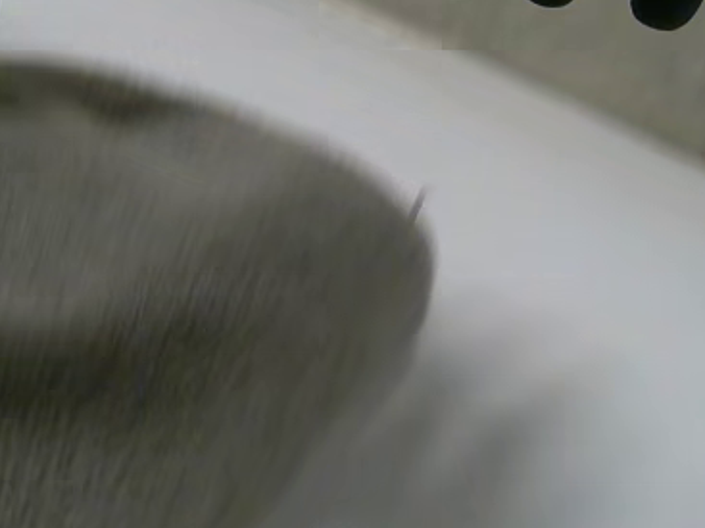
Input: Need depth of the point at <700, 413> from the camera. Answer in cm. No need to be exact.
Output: about 28 centimetres
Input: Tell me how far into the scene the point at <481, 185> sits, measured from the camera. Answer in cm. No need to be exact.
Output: about 42 centimetres
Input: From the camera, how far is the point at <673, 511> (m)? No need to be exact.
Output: about 0.23 metres
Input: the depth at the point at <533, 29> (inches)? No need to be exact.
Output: about 27 inches
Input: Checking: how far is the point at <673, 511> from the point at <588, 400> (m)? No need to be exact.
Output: about 0.05 metres
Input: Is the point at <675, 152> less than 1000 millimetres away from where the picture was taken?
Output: yes
